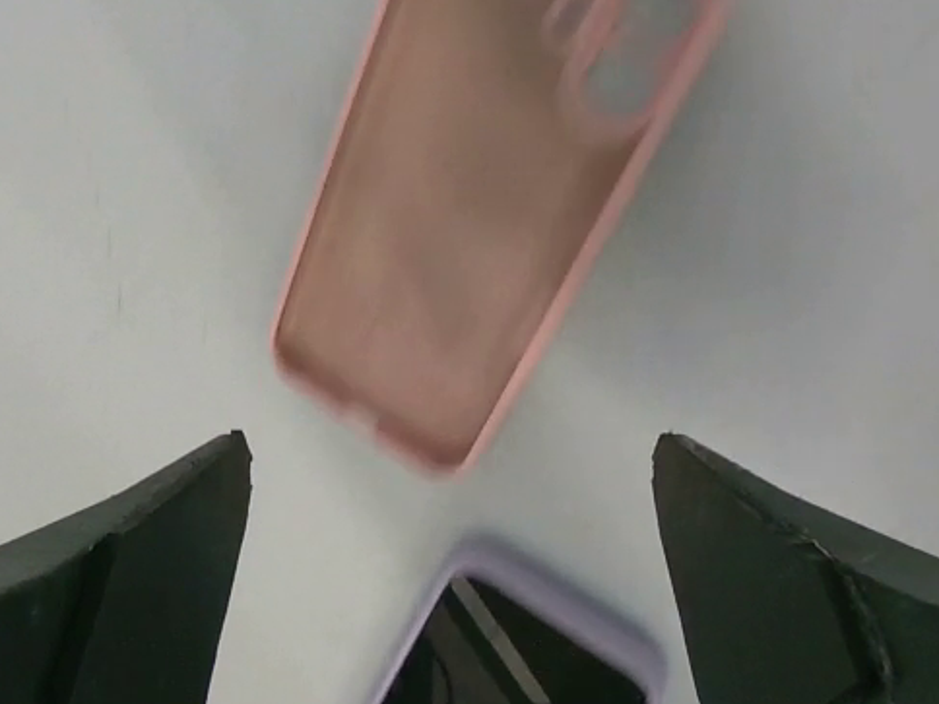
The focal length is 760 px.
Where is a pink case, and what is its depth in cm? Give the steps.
Location: (480, 181)
Edges: (352, 91), (610, 229)
Size in pixels = √((610 - 352)² + (229 - 91)²) = 293 px
Physical size ≈ 7.7 cm
Depth = focal length · physical size / size in pixels = 760 · 7.7 / 293 = 20.0 cm
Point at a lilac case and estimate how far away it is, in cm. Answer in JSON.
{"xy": [489, 559], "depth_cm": 23.6}
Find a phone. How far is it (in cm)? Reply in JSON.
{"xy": [518, 685], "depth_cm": 23.7}
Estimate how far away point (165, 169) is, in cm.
23.8
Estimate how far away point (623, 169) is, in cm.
17.9
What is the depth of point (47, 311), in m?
0.28
